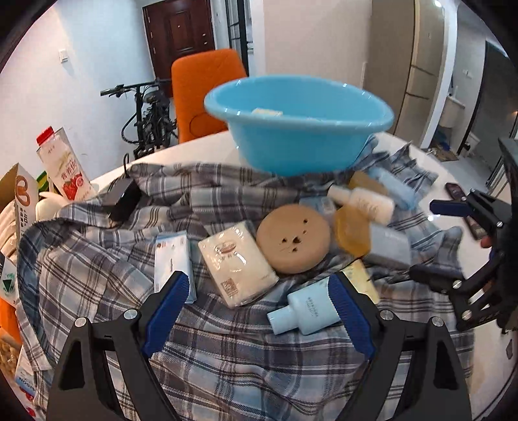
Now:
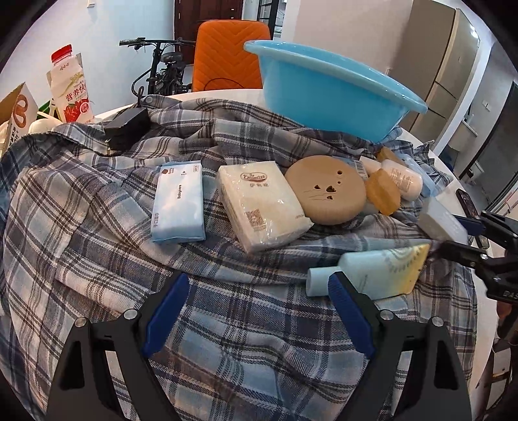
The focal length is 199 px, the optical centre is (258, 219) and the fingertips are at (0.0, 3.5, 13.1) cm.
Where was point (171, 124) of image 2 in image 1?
[157, 194]
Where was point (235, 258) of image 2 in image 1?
[217, 315]
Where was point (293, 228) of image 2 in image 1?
[261, 287]
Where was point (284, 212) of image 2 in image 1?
[251, 277]
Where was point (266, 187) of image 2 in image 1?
[236, 256]
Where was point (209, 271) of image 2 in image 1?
[199, 324]
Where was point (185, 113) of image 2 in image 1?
[166, 181]
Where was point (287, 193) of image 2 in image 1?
[254, 256]
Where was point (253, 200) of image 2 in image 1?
[226, 271]
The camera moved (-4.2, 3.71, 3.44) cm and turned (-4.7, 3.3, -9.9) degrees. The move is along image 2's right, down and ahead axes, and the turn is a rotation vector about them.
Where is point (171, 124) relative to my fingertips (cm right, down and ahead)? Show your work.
Same point in image 1: (157, 194)
Lens distortion: too large to triangulate
Estimated depth ≈ 21.4 cm
Right of the camera ≈ -11.0 cm
Down from the camera ≈ -12.0 cm
Offset = (right, down, depth) - fingertips = (-11.0, -12.0, 21.4) - (0.0, 3.5, 13.1) = (-11.0, -15.5, 8.3) cm
Would the fingertips close on that exact spot? no
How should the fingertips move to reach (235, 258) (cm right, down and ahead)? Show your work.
Same point in image 1: (217, 315)
Lens distortion: too large to triangulate
Estimated depth ≈ 14.1 cm
Right of the camera ≈ -1.7 cm
Down from the camera ≈ 2.9 cm
Offset = (right, down, depth) - fingertips = (-1.7, 2.9, 14.1) - (0.0, 3.5, 13.1) = (-1.7, -0.6, 1.0) cm
Would the fingertips close on that exact spot? maybe
